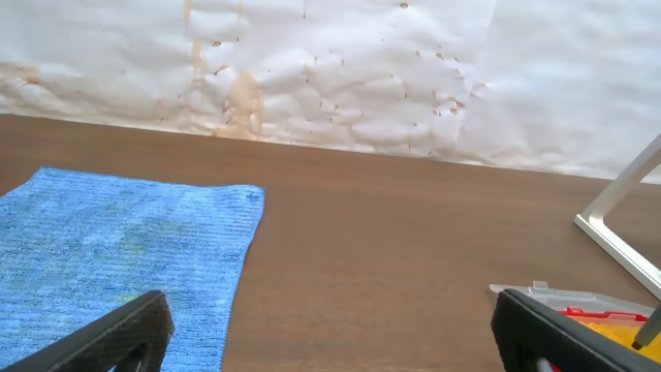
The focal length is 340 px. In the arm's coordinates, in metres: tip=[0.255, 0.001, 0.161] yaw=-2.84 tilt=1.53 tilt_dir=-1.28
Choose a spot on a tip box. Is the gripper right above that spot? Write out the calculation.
Tip box: at (604, 310)
Going straight down, the gripper lands: below the picture
Gap right in the picture ≈ 0.303 m
Gap up in the picture ≈ 0.190 m
Picture right, in the arm's axes = (cos(yaw), sin(yaw)) = (cos(-2.84), sin(-2.84)) = (-0.955, -0.297)
Picture up, in the arm's axes = (-sin(yaw), cos(yaw)) = (0.297, -0.955)
Move = gap right * picture right + gap up * picture up = 0.303 * (-0.955, -0.297) + 0.190 * (0.297, -0.955) = (-0.233, -0.271) m
Target = tip + move = (0.255, 0.001) + (-0.233, -0.271) = (0.022, -0.270) m
Distance to move = sqrt((-0.233)^2 + (-0.271)^2) = 0.357 m
Lined up (within 0.02 m)? 0.357 >= 0.02, so no
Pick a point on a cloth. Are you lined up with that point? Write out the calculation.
Cloth: at (114, 248)
Going straight down, the gripper lands: below the picture
Gap right in the picture ≈ -0.202 m
Gap up in the picture ≈ 0.183 m
Picture right, in the arm's axes = (cos(yaw), sin(yaw)) = (cos(-2.84), sin(-2.84)) = (-0.955, -0.297)
Picture up, in the arm's axes = (-sin(yaw), cos(yaw)) = (0.297, -0.955)
Move = gap right * picture right + gap up * picture up = -0.202 * (-0.955, -0.297) + 0.183 * (0.297, -0.955) = (0.247, -0.115) m
Target = tip + move = (0.255, 0.001) + (0.247, -0.115) = (0.502, -0.114) m
Distance to move = sqrt(0.247^2 + (-0.115)^2) = 0.272 m
Lined up (within 0.02 m)? 0.272 >= 0.02, so no
